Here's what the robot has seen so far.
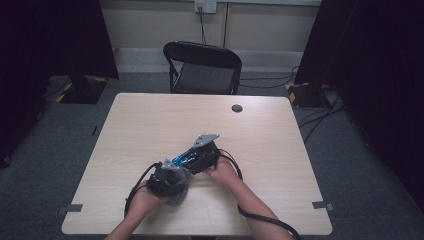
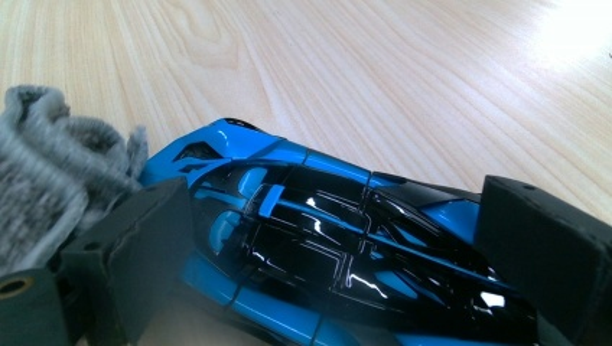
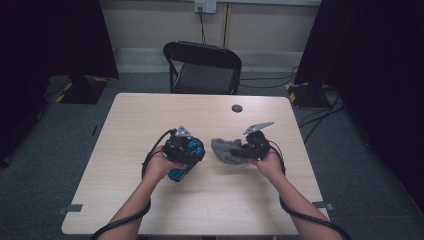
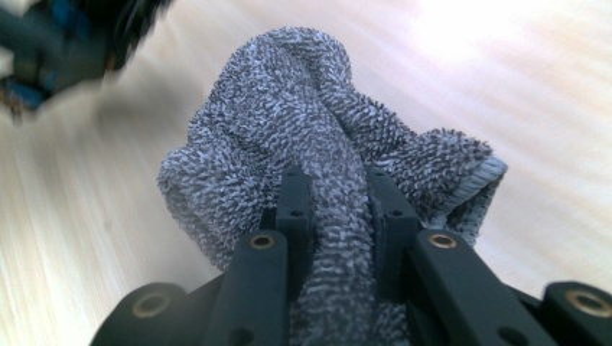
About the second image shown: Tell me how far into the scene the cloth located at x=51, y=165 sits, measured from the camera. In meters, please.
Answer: 0.086 meters
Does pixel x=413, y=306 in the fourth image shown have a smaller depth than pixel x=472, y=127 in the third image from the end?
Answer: yes
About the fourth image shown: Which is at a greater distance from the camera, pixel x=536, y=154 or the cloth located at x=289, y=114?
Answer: pixel x=536, y=154
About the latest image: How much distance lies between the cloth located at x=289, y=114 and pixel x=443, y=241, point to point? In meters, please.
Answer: 0.066 meters
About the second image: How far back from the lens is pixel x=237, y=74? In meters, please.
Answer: 0.183 meters
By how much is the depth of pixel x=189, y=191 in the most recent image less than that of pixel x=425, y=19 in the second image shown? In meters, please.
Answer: 0.118 meters
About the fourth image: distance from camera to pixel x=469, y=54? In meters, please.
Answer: 0.203 meters
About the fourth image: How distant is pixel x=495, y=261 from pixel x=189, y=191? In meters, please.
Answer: 0.137 meters
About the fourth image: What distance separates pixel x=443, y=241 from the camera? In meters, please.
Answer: 0.072 meters
